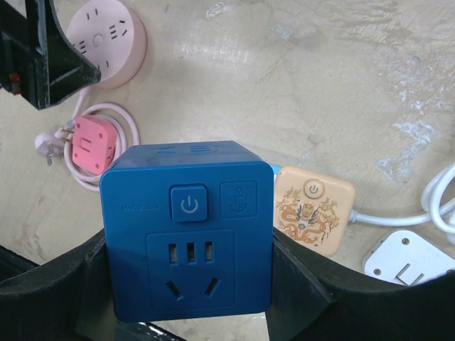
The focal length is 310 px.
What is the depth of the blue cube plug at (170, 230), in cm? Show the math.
True size ~ 5.7 cm
Edge pixels: (105, 235), (271, 224)
Apparent size = sqrt((271 - 105)**2 + (235 - 224)**2) = 166 px
Depth = focal length * true size / apparent size = 310 * 5.7 / 166 = 10.6 cm
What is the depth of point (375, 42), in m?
0.284
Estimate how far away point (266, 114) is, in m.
0.321
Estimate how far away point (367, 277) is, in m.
0.078
